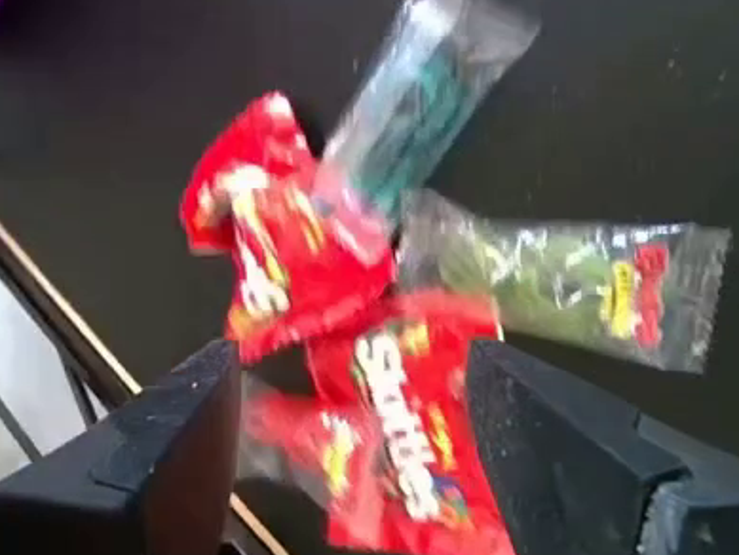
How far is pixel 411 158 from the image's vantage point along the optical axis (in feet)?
0.579

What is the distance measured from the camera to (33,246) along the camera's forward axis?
0.957 feet

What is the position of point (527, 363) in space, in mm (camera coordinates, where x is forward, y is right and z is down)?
(95, 23, 13)

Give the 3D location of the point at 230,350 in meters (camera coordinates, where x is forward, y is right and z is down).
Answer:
(0.096, -0.022, 0.011)

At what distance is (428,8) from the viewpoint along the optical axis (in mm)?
170

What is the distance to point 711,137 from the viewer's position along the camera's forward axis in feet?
0.481

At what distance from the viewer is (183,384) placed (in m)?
0.081

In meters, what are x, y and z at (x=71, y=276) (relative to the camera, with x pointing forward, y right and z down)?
(0.279, -0.142, 0.000)

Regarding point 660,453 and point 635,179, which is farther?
point 635,179

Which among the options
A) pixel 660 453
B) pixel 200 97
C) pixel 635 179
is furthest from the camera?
pixel 200 97

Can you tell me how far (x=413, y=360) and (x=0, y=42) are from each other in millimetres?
253

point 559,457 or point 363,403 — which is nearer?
point 559,457

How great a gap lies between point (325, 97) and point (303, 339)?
80mm

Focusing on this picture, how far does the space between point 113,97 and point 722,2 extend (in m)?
0.211

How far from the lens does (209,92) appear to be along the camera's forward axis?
0.218 m

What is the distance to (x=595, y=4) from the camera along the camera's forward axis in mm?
153

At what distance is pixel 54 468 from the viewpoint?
0.058 metres

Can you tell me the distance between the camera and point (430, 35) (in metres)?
0.169

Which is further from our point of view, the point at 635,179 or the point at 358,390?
the point at 358,390

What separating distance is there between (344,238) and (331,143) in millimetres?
29

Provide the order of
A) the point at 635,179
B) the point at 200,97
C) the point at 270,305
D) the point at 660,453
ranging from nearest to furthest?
the point at 660,453, the point at 635,179, the point at 270,305, the point at 200,97

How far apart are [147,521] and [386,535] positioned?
0.156 meters

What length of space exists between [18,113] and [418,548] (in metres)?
0.261
